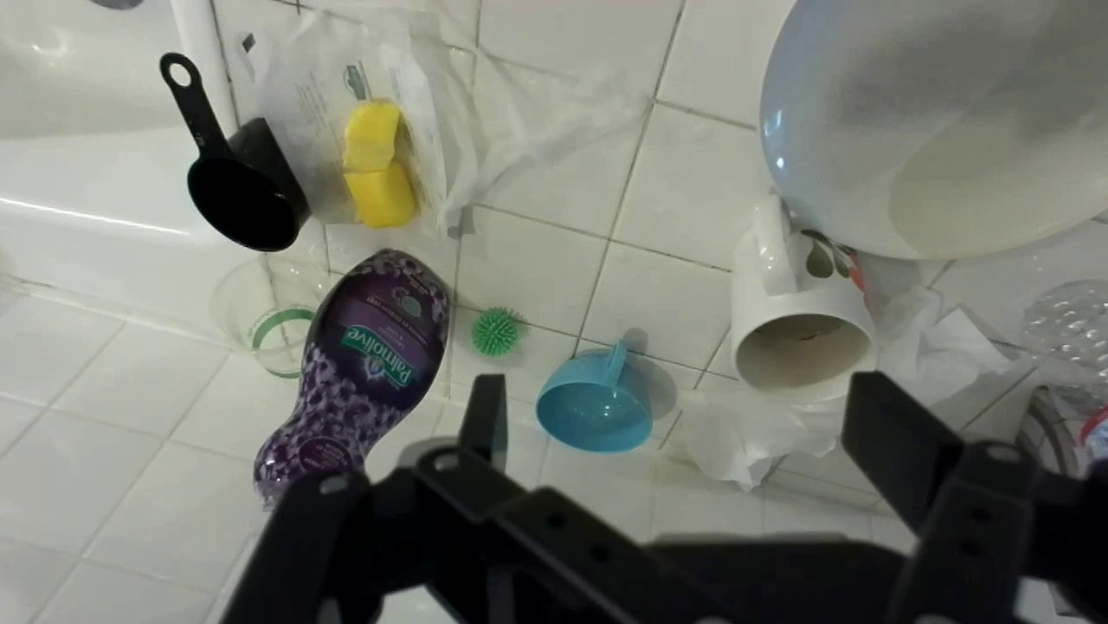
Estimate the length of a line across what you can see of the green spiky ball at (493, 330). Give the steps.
Physical span ≈ 4.1 cm
Opposite edges: (475, 318), (517, 346)
Span in pixels = √((517 − 475)² + (346 − 318)²) = 50 px
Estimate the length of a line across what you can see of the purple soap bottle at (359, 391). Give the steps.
Physical span ≈ 8.2 cm
Opposite edges: (301, 365), (407, 414)
Span in pixels = √((407 − 301)² + (414 − 365)²) = 117 px
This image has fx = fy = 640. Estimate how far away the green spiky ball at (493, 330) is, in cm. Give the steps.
Depth = focal length × physical span ÷ span in pixels = 640 × 4.1 ÷ 50 = 52.5 cm
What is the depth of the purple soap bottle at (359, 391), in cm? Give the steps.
Depth = focal length × physical span ÷ span in pixels = 640 × 8.2 ÷ 117 = 44.9 cm
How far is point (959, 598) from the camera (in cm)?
7.3
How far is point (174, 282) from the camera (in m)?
0.596
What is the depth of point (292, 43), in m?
0.391
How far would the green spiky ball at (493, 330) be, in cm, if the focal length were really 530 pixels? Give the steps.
Depth = focal length × physical span ÷ span in pixels = 530 × 4.1 ÷ 50 = 43.5 cm
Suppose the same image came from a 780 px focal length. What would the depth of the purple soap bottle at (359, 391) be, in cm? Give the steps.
Depth = focal length × physical span ÷ span in pixels = 780 × 8.2 ÷ 117 = 54.7 cm
